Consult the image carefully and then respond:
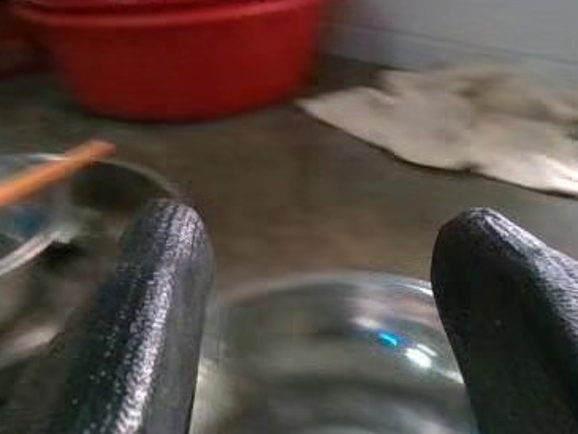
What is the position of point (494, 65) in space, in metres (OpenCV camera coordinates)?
(0.176, -0.129, 0.541)

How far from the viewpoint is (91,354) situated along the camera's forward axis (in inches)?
2.48

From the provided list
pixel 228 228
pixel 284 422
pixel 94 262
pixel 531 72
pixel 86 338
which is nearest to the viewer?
pixel 86 338

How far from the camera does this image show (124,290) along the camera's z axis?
2.81 inches

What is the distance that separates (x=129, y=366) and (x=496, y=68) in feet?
1.732

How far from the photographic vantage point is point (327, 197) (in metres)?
0.383

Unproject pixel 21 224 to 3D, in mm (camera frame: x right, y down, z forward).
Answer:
(-118, 3, 279)

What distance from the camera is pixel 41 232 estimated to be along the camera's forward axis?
25.5 cm

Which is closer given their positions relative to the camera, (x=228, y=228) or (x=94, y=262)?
(x=94, y=262)

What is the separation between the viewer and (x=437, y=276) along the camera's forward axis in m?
0.104

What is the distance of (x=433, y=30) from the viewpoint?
575mm

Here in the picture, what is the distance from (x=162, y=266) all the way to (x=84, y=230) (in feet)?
0.800

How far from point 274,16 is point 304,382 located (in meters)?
0.318

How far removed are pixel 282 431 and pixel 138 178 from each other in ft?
0.535

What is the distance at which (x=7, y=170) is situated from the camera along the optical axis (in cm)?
31.3

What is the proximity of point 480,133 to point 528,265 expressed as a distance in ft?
1.280

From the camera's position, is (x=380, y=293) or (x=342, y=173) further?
(x=342, y=173)

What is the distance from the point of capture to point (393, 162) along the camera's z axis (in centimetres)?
42.4

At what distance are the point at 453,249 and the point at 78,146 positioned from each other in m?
0.414

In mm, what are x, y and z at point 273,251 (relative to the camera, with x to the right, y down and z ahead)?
(-8, 17, 328)

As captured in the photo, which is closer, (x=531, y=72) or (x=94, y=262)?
(x=94, y=262)

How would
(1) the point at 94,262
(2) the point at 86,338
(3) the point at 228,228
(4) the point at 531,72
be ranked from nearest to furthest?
(2) the point at 86,338
(1) the point at 94,262
(3) the point at 228,228
(4) the point at 531,72

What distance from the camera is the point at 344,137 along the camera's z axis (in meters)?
0.465
